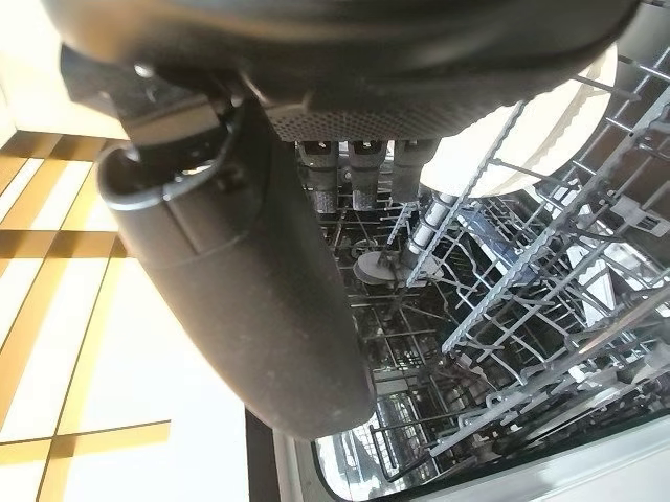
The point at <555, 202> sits 32.8 cm from the camera.
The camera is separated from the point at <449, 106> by 6.0 cm.
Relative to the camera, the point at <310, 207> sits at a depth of 5.9 cm.
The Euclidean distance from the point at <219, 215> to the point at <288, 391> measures 3.8 cm.
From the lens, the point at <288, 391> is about 6.3 cm away.
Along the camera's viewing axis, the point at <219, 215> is 4.4 cm out.
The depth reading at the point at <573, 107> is 29.2 cm.
